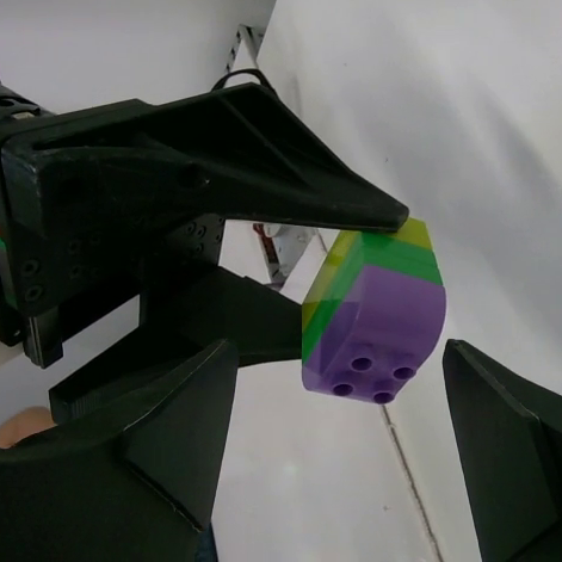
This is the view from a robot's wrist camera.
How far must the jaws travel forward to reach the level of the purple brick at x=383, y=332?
0.9cm
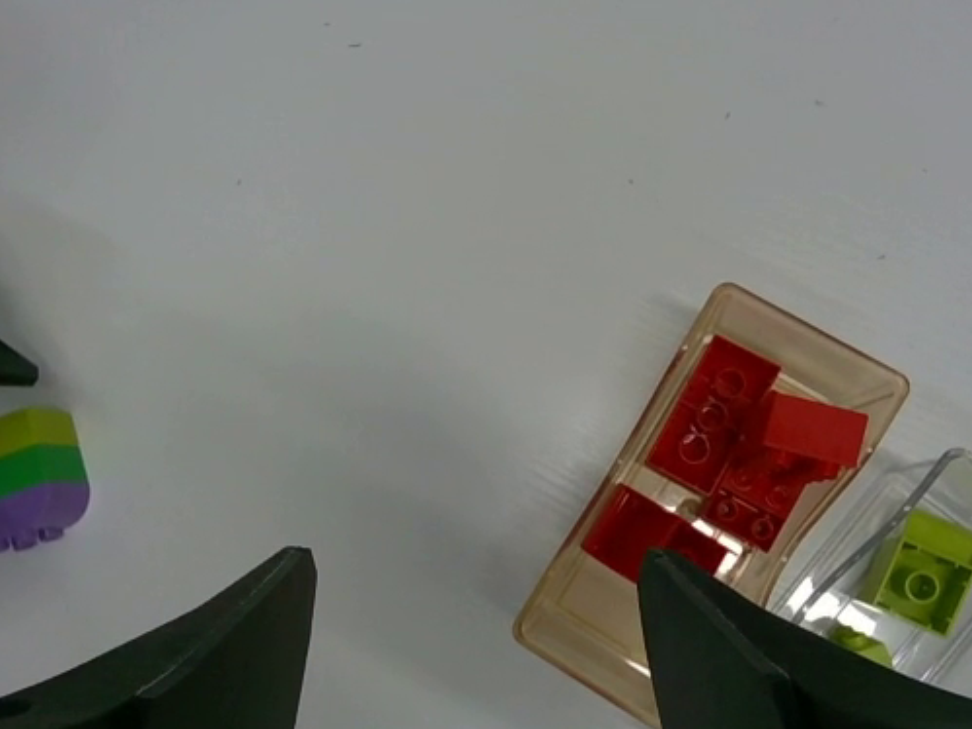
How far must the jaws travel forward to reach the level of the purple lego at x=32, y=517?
14.0cm
